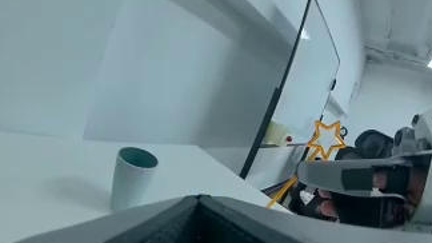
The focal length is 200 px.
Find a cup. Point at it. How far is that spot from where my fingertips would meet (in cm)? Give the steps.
Where the fingertips would meet: pixel (206, 192), depth ≈ 11.0 cm
Cup: pixel (135, 178), depth ≈ 33.3 cm
Forward = object depth - fingertip depth = 33.3 - 11.0 = 22.3 cm
Right of the fingertips ≈ -10.8 cm
Down from the fingertips ≈ 8.4 cm
Straight-line distance = √(forward² + right² + down²) = √(22.3² + (-10.8)² + 8.4²) = 26.2 cm
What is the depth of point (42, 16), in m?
0.41
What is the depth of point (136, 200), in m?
0.35
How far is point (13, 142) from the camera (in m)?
0.39
